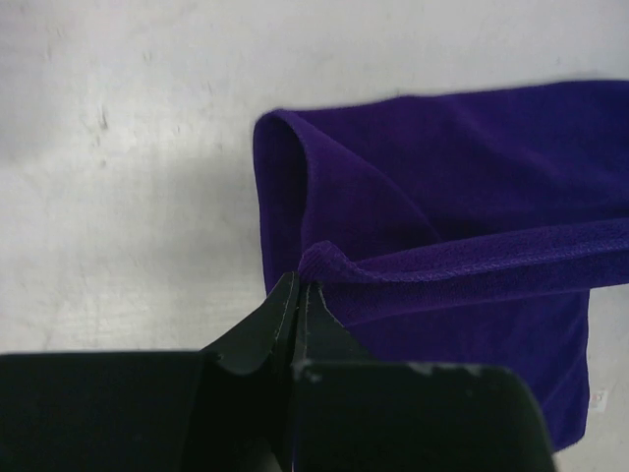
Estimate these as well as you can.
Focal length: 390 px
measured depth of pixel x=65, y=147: 9 inches
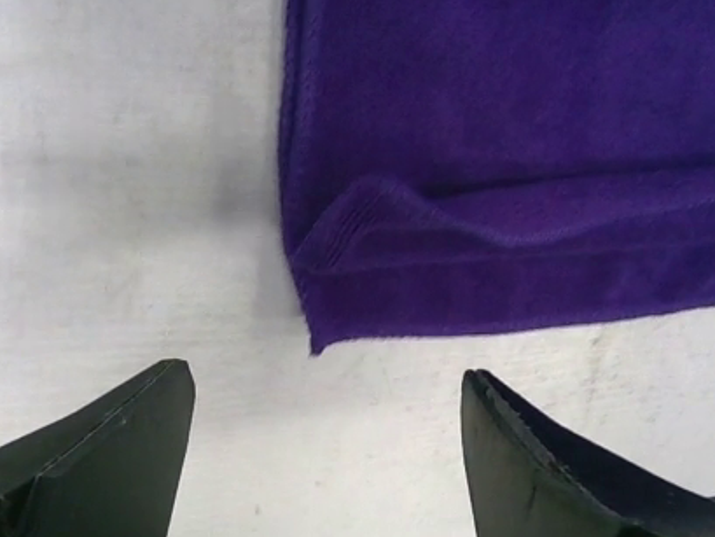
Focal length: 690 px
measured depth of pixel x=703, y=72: 9 inches
